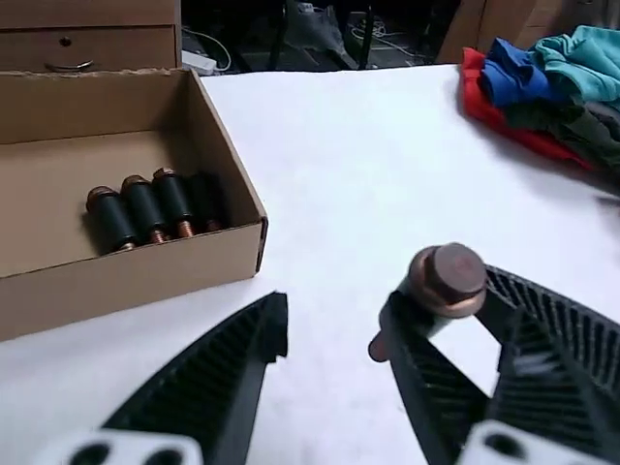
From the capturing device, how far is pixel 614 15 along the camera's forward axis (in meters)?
1.77

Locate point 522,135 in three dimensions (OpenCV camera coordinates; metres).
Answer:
(0.213, -0.097, 0.441)

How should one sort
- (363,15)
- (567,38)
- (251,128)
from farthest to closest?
1. (363,15)
2. (567,38)
3. (251,128)

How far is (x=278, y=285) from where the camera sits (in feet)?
0.92

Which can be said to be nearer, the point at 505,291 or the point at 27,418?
the point at 505,291

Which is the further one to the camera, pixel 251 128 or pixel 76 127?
pixel 251 128

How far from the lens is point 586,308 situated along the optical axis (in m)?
0.12

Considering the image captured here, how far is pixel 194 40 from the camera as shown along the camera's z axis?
1.82 m

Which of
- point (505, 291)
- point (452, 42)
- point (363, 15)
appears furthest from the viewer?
point (363, 15)

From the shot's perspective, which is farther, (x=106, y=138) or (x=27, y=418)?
(x=106, y=138)

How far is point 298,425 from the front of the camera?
22.6 cm

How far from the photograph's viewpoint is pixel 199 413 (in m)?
0.08

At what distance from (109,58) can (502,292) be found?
118.3 cm

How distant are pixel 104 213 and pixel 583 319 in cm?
25.0

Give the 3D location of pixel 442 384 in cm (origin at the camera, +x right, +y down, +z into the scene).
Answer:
(2.9, 3.3, 9.5)

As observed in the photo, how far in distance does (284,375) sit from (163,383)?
159 mm

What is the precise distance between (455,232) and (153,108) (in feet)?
0.82

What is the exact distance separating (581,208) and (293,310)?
0.29 m

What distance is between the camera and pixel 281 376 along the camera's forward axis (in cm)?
24.1

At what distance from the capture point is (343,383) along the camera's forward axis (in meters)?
0.24

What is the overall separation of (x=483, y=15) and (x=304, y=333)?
1.98 metres

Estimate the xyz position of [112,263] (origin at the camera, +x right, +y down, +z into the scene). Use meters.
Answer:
(-0.094, 0.015, 0.208)

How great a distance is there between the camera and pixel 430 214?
13.94 inches
